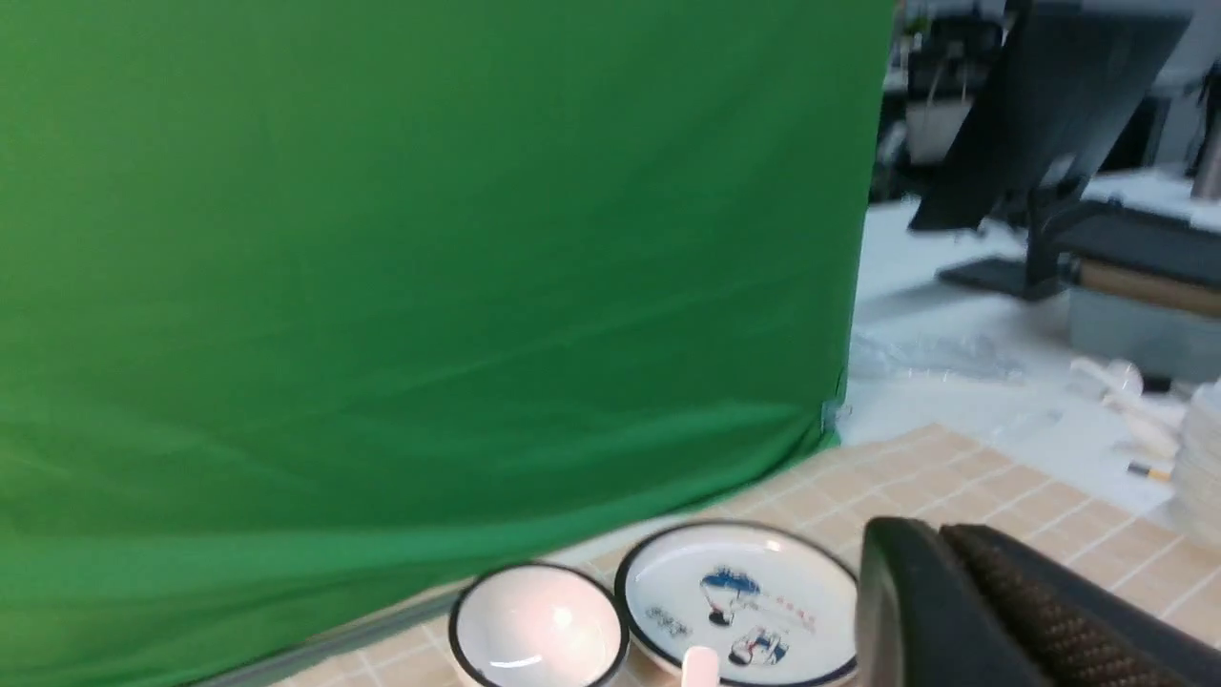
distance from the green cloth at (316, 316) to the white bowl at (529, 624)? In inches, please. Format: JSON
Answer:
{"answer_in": 9.6}
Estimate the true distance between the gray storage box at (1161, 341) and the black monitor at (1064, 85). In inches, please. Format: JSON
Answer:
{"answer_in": 15.9}
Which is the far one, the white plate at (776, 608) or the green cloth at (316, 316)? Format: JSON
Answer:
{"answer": "white plate"}
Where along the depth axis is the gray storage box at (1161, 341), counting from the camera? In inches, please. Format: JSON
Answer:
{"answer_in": 42.3}
